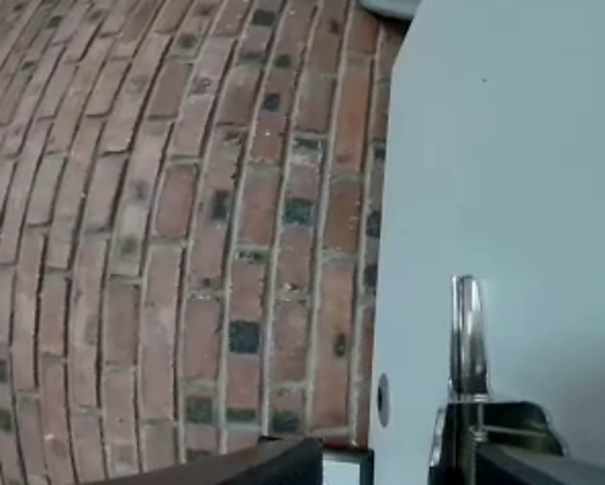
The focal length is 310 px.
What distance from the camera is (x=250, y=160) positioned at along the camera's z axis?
45.7 centimetres

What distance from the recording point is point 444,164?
0.213 metres

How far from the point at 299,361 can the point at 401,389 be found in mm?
174

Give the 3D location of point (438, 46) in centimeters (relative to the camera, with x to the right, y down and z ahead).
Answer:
(11.4, -19.1, 25.5)

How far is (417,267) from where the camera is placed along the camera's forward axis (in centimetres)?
24.3

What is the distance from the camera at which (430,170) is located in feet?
0.796

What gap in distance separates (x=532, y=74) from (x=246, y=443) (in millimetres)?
468

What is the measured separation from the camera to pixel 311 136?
46.5cm

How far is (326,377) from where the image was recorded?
38.5cm

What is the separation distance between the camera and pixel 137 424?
14.80 inches

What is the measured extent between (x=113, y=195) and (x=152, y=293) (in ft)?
0.515

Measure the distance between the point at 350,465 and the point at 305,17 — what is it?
2.318ft

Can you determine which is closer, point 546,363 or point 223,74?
point 546,363

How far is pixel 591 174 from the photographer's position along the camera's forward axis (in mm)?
77

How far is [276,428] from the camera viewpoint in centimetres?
37.2

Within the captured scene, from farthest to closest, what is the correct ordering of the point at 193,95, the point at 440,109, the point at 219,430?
1. the point at 193,95
2. the point at 219,430
3. the point at 440,109

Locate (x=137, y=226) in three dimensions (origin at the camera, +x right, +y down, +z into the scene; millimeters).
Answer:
(-230, -27, 438)

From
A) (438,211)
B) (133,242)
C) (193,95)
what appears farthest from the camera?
(193,95)

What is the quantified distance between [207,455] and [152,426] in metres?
0.084

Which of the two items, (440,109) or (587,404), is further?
(440,109)

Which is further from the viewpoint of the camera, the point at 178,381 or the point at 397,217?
the point at 178,381

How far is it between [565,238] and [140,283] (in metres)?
0.462

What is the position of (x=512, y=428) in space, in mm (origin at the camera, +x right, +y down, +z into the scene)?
(78, 72, 87)
